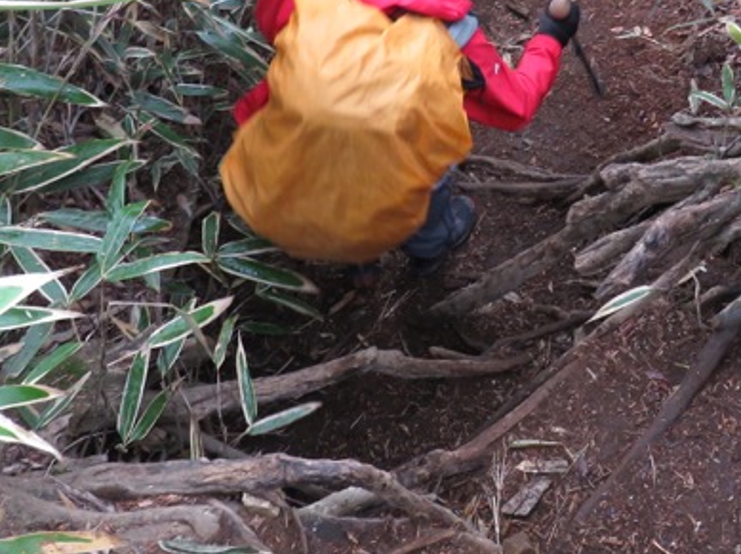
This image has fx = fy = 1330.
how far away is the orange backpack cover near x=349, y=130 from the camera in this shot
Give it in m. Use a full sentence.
Relative to the camera, the orange backpack cover near x=349, y=130 sits at a depth of 2.413 m.
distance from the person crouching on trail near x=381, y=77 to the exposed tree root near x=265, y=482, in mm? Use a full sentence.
The segment joining the person crouching on trail near x=381, y=77 and the exposed tree root near x=265, y=482 has a length of 736 mm.
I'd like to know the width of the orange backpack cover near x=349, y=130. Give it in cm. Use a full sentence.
Width-wise, the orange backpack cover near x=349, y=130 comes in at 48.5 cm.
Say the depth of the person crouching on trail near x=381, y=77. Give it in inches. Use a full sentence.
The person crouching on trail near x=381, y=77 is at a depth of 93.7 in.
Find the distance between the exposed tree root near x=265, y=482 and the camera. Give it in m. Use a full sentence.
The exposed tree root near x=265, y=482 sits 2.104 m from the camera.
